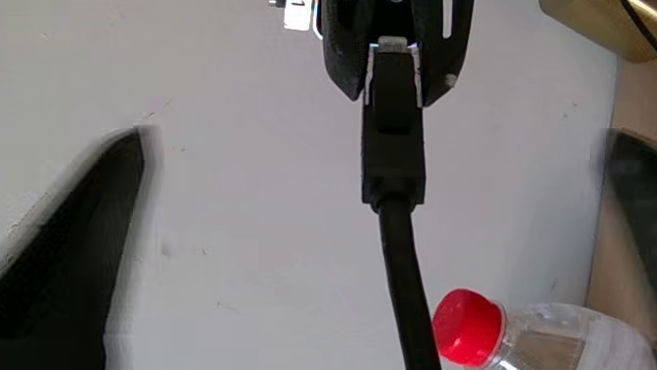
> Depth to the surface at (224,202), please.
Roughly 45.0 centimetres from the viewpoint.
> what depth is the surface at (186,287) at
About 42.3 centimetres.
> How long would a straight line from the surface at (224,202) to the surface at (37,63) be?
Around 16.1 centimetres, point to point.
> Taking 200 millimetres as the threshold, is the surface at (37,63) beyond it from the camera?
yes
